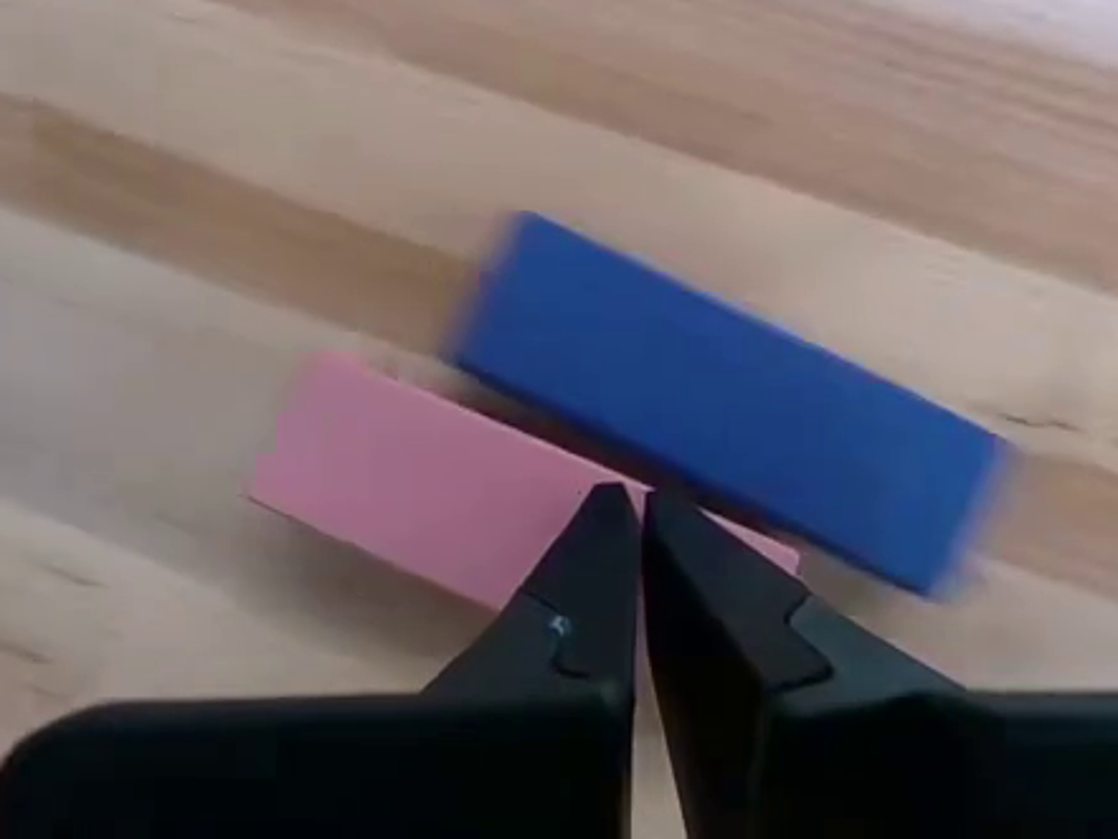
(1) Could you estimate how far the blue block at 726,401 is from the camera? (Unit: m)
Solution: 0.105 m
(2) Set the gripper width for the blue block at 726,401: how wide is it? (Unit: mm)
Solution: 23 mm
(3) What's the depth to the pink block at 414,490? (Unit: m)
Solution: 0.105 m
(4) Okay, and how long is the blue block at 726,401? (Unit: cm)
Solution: 6.9 cm
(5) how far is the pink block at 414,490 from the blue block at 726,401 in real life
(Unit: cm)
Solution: 4.1 cm
